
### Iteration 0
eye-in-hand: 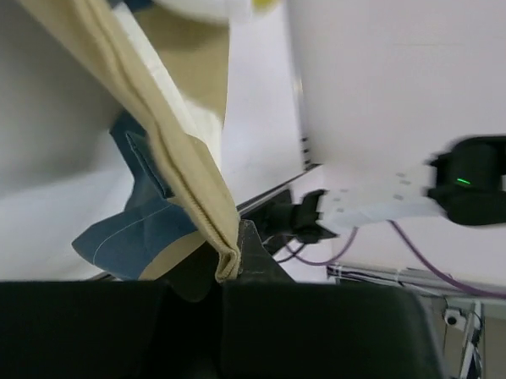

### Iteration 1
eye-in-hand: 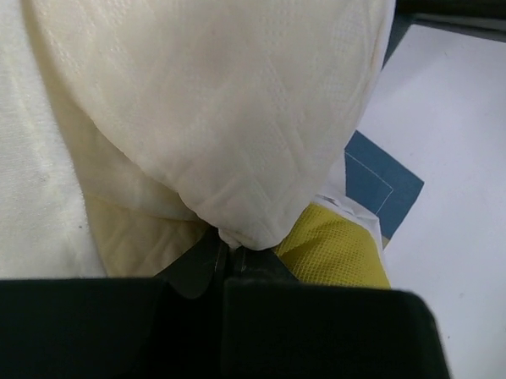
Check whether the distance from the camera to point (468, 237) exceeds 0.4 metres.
Nope
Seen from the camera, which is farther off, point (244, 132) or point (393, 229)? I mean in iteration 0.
Point (393, 229) is the more distant one.
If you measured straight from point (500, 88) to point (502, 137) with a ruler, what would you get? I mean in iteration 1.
Looks like 0.039 metres.
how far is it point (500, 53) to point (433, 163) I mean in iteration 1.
About 0.104 metres apart.
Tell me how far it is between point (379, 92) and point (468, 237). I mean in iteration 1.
It's about 0.141 metres.
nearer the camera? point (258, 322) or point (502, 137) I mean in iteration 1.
The nearer one is point (258, 322).
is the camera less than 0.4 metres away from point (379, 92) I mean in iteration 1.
Yep
